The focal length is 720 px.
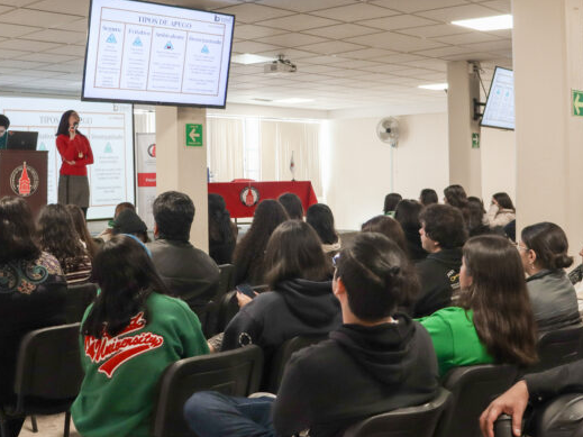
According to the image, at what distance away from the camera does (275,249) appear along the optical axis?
8.95 feet

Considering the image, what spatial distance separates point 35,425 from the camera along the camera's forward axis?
3.75 meters

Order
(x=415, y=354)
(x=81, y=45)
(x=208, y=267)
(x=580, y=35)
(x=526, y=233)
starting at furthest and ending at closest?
(x=81, y=45), (x=580, y=35), (x=208, y=267), (x=526, y=233), (x=415, y=354)

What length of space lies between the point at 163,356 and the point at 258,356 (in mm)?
333

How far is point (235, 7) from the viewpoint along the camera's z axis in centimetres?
650

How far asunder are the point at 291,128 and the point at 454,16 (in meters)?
10.6

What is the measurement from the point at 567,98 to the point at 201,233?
377 centimetres

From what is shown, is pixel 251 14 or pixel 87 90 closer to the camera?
pixel 87 90

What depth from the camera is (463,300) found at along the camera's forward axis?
237cm

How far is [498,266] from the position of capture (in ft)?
7.76

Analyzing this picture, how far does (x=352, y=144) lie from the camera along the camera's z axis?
17.7 metres

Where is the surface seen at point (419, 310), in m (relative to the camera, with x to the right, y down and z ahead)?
(0.61, 0.44, 3.37)

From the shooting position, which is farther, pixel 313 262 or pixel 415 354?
pixel 313 262

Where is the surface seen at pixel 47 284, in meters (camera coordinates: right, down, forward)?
(-1.00, 0.27, 2.97)

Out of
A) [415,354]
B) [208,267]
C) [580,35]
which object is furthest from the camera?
[580,35]

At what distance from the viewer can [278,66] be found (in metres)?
8.79

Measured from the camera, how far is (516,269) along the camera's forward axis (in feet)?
7.83

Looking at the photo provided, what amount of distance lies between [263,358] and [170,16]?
147 inches

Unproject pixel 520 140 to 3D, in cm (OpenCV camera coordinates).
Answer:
(153, -52, 474)

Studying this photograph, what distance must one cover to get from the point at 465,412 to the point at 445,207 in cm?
148

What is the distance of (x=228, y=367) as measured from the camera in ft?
7.81

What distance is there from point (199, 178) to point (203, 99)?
1.09 m

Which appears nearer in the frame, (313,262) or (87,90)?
(313,262)
